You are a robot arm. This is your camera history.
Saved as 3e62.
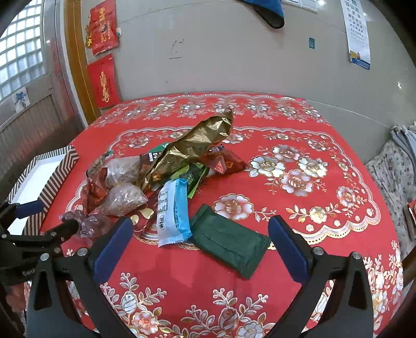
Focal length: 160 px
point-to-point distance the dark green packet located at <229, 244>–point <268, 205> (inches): 3.2
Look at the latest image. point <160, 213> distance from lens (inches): 6.8
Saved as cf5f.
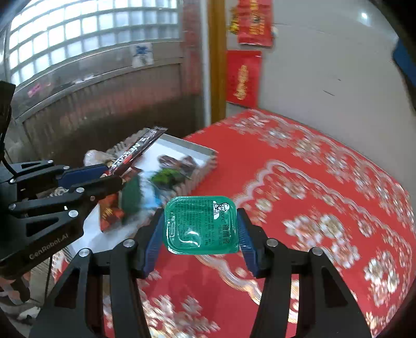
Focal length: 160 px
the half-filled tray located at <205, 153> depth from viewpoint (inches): 12.8
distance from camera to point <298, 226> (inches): 8.4
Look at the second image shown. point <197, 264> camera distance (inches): 7.3
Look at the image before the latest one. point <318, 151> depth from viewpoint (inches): 10.6
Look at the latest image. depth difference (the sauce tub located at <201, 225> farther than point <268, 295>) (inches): 2.5
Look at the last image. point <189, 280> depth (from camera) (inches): 6.7
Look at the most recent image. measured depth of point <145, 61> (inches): 16.5
